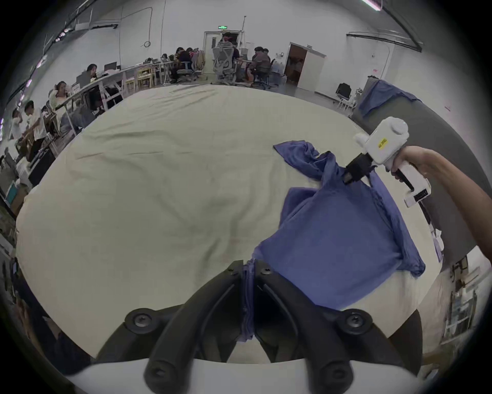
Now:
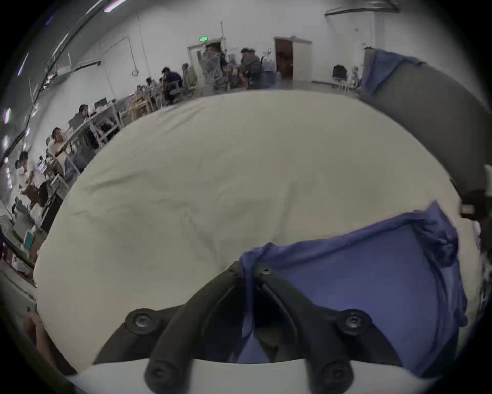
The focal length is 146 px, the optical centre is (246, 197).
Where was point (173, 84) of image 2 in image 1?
[183, 64]
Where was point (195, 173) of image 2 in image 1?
[213, 140]
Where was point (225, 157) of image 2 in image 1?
[238, 135]
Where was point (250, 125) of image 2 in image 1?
[257, 117]
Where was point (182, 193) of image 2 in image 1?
[203, 151]
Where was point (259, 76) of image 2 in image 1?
[266, 76]
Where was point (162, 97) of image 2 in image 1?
[167, 74]
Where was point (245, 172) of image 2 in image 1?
[253, 147]
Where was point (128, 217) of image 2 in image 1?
[150, 161]
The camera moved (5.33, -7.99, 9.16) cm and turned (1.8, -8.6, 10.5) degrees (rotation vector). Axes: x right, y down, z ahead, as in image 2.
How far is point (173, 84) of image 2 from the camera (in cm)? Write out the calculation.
Match in image 1: (183, 64)
Lens distortion: too large to triangulate
Depth ≈ 299.6 cm
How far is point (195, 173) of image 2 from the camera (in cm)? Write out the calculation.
Match in image 1: (213, 140)
Lens distortion: small
Corrected for the turn = (213, 140) rotated by (-1.8, 8.6, -10.5) degrees = (227, 151)
Parallax in x = 227 − 195 = 32 px
Pixels from centre = 227 − 246 = -19 px
Depth = (focal length × move right − pixels from centre × move ahead) / parallax = (146 × 5.33 − (-19) × 9.16) / 32 = (778.18 − (-174.04)) / 32 = 952.22 / 32 = 29.8 cm
